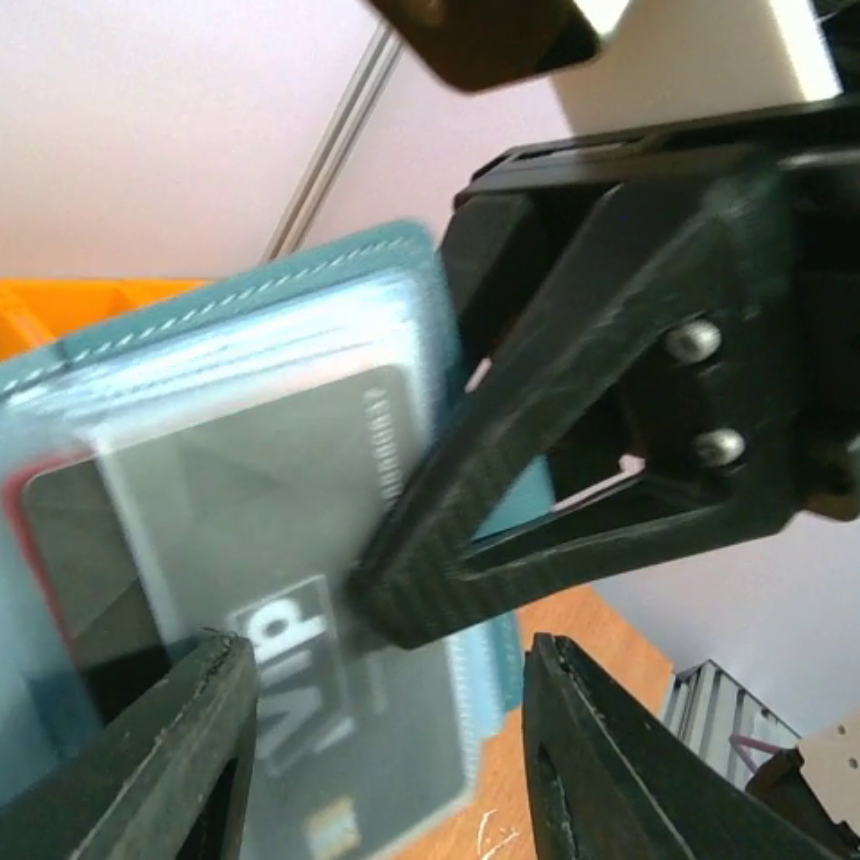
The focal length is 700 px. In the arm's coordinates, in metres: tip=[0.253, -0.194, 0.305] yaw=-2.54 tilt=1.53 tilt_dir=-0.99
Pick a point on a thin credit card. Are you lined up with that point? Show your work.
Thin credit card: at (249, 509)
Where the gripper would land if lowered vertically: (300, 785)
Gap right in the image ≈ -0.026 m
Gap up in the image ≈ 0.010 m
Image right, in the arm's axes = (cos(yaw), sin(yaw)) = (cos(-2.54), sin(-2.54)) = (-0.824, -0.566)
Image up, in the arm's axes = (-sin(yaw), cos(yaw)) = (0.566, -0.824)
Move = gap right * image right + gap up * image up = -0.026 * (-0.824, -0.566) + 0.010 * (0.566, -0.824) = (0.027, 0.006) m
New position = tip + move = (0.253, -0.194) + (0.027, 0.006) = (0.280, -0.188) m
Length of the move = sqrt(0.027^2 + 0.006^2) = 0.028 m
Lined up (within 0.02 m)? 0.028 >= 0.02, so no
